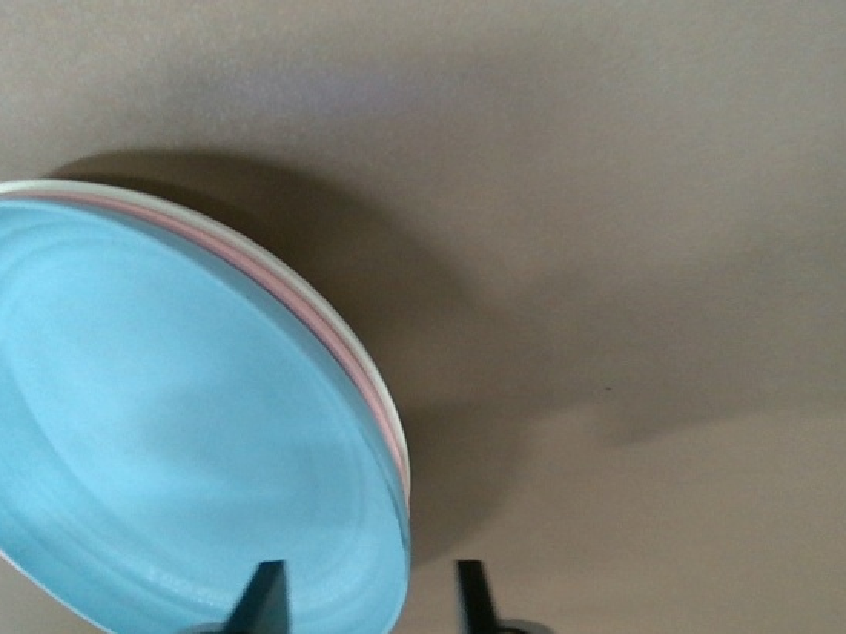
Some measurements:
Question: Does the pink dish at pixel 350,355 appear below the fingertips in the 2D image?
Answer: No.

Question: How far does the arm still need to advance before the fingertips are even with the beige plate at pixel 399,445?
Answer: 11 millimeters more.

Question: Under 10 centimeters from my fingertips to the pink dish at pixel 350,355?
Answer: Yes

